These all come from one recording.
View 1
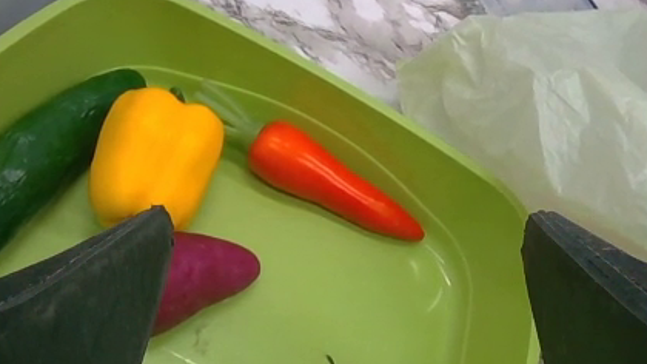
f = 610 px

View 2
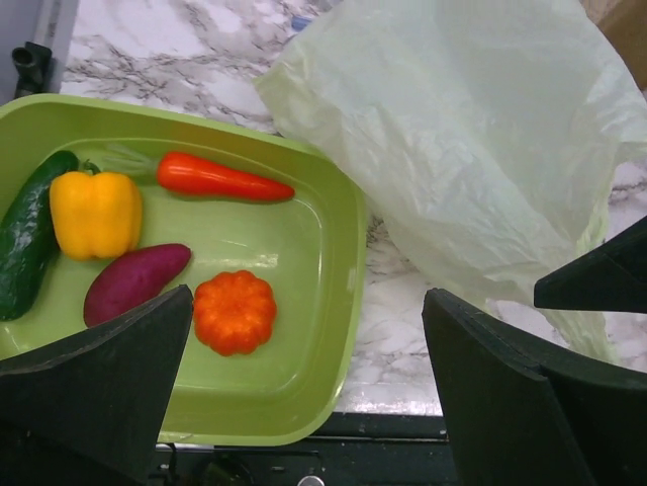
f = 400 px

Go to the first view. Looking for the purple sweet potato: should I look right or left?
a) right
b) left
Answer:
b
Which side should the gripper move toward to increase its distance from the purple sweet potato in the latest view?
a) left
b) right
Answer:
b
